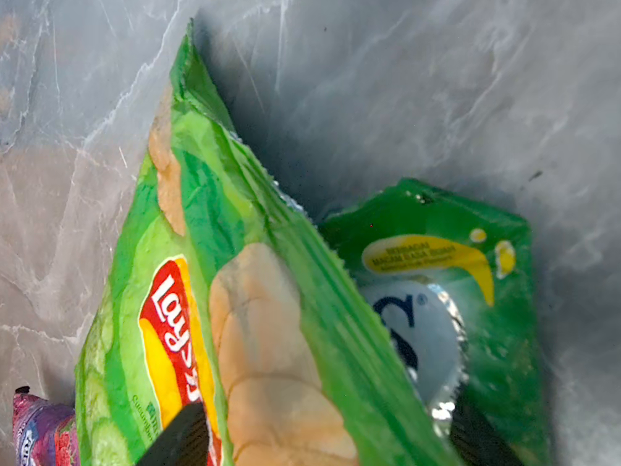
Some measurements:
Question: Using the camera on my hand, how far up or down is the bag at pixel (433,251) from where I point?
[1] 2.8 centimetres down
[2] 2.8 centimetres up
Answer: 2

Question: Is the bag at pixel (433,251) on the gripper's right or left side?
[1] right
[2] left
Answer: 1

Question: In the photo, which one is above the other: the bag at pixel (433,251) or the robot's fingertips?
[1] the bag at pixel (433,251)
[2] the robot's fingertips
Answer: 1

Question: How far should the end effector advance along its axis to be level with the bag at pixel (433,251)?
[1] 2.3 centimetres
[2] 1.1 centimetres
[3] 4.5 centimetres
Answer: 1

